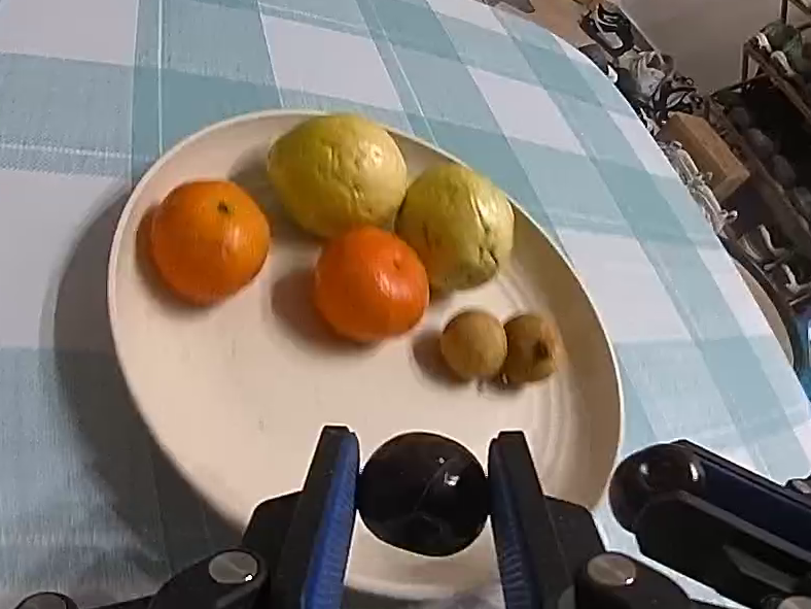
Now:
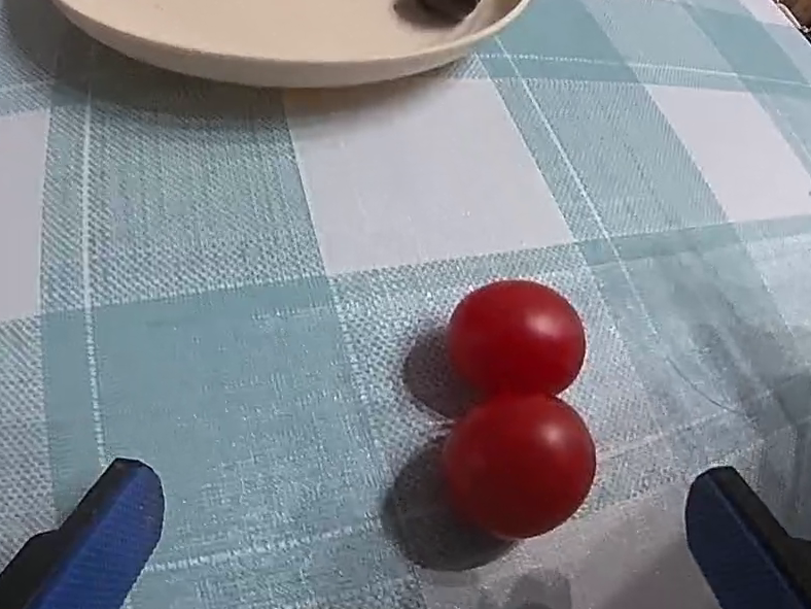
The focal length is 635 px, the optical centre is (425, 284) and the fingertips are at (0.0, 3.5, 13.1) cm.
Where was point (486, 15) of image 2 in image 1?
[577, 453]
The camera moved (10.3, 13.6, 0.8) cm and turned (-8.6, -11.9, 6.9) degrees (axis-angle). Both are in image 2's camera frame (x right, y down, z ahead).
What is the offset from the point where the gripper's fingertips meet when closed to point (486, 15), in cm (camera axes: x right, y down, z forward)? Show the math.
Match in image 1: (577, 453)
Lens distortion: significant, but it mostly cancels in the depth
With the camera's turn undone = (577, 453) rotated by (8.6, 11.9, -6.9) degrees = (735, 335)
Disparity in y = 335 - 15 = 320 px
Pixels from centre = 335 - 284 = 51 px
Depth = (focal length * move down - pixels from centre * move ahead) / disparity = (635 * 13.6 - 51 * 0.8) / 320 = (8636 - 40.8) / 320 = 8595.2 / 320 = 26.9 cm
Right of the camera ~ 2.8 cm
Down from the camera ~ -12.2 cm
From the fingertips = (right, down, depth) - fingertips = (2.8, -12.2, 26.9) - (0.0, 3.5, 13.1) = (2.8, -15.7, 13.8) cm
Would closing now pinch that exact spot? no
